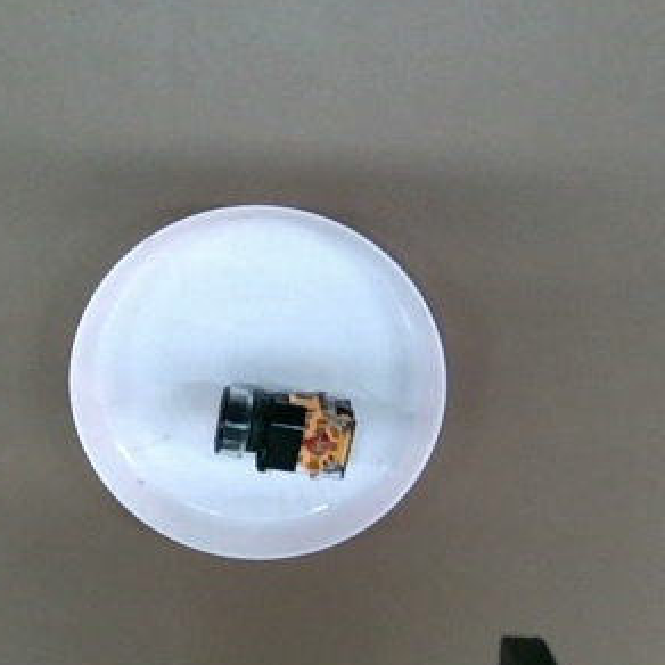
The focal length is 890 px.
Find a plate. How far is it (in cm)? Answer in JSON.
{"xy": [278, 299], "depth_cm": 44.1}
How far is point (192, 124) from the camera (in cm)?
41.8
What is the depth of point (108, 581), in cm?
48.5
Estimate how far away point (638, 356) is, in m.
0.453
